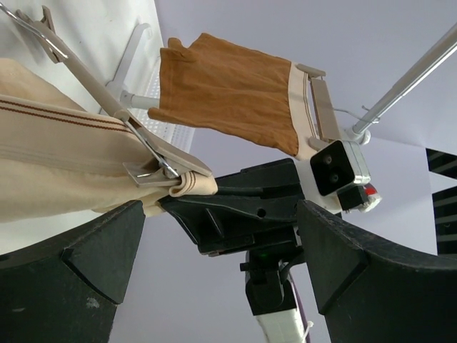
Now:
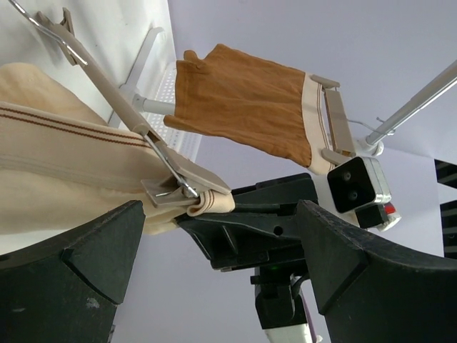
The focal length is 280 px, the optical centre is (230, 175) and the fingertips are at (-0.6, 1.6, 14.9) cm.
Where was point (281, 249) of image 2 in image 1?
[266, 232]
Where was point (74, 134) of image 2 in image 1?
[56, 121]
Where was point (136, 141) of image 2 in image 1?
[117, 126]
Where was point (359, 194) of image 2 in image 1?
[340, 176]
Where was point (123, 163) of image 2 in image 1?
[105, 148]
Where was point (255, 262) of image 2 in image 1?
[241, 245]
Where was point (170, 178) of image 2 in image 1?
[151, 160]
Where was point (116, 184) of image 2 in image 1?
[99, 168]
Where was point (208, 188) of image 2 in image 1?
[188, 169]
